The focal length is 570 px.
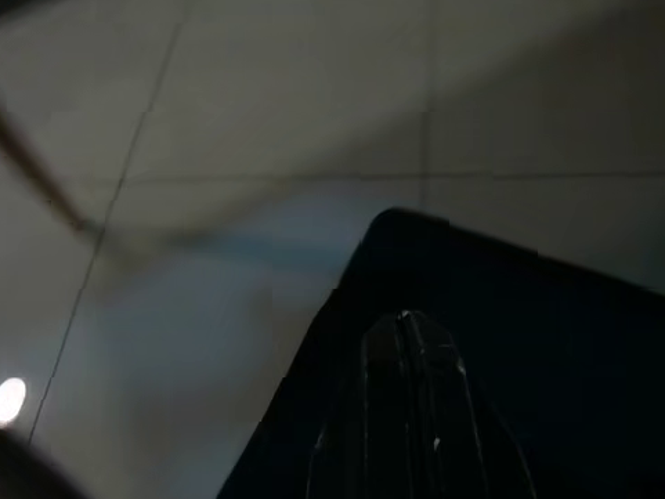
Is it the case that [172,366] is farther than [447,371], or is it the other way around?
[172,366]

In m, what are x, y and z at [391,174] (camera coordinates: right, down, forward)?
(0.110, -0.136, 1.040)

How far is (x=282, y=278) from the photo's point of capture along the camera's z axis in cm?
97.3

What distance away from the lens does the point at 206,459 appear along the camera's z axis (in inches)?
33.78

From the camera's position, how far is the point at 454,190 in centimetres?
100.8

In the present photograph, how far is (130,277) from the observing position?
40.72 inches

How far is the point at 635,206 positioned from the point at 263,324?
0.65 meters

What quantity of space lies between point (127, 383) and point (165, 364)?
6.8 cm

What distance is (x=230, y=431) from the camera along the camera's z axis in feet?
2.86

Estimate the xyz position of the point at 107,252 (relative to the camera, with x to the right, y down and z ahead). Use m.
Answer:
(-0.414, 0.006, 1.072)

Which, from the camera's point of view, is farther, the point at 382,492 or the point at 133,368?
the point at 133,368

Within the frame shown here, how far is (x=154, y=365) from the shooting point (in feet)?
3.12

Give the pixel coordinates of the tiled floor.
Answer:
(264, 100)

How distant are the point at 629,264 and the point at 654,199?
0.13 m

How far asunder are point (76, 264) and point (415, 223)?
2.054ft

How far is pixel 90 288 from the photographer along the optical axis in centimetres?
104.8

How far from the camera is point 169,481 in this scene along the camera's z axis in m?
0.85
